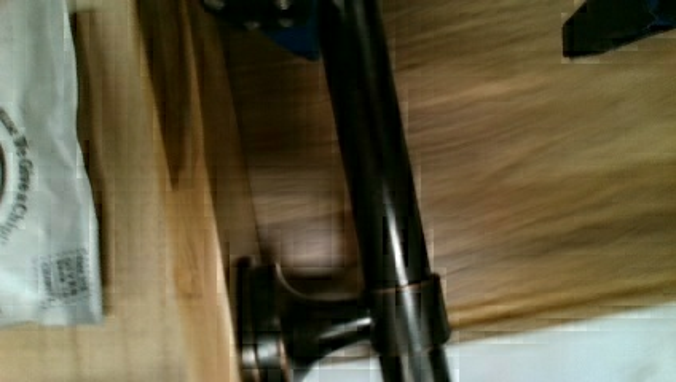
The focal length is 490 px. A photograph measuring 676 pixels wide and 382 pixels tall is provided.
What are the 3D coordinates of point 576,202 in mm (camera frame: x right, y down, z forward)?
(108, 8, 231)

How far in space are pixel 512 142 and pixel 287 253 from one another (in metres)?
0.116

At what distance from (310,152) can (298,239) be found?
4.0cm

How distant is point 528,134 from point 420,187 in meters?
0.057

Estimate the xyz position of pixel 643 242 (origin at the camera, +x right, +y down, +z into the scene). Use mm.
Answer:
(141, 27, 233)

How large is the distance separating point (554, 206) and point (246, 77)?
0.507 feet

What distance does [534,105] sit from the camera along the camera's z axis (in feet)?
0.761

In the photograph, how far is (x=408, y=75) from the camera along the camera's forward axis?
22.9 cm

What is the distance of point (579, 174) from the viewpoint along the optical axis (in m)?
0.232

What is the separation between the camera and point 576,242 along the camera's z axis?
0.231 m

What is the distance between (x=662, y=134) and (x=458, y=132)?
0.099 metres

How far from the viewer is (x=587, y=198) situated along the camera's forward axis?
232 mm

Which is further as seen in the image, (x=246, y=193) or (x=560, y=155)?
(x=560, y=155)

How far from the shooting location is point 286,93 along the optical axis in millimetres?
225

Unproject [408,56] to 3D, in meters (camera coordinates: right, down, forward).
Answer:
(0.030, -0.060, 0.230)

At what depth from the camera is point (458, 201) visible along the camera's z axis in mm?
228

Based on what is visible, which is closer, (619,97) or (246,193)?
(246,193)

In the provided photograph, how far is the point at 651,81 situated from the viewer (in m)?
0.236

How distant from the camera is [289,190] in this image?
223 millimetres

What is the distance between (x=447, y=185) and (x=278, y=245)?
0.082 m
